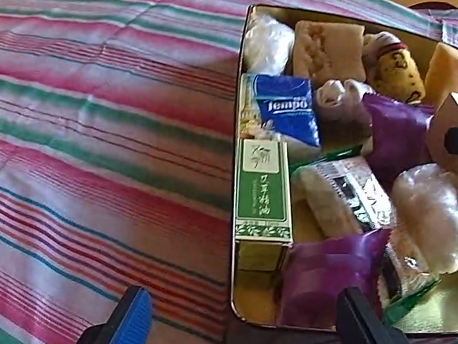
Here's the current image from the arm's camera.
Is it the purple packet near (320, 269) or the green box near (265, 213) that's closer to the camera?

purple packet

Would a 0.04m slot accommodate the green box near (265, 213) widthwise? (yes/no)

yes

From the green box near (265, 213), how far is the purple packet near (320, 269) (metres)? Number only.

0.041

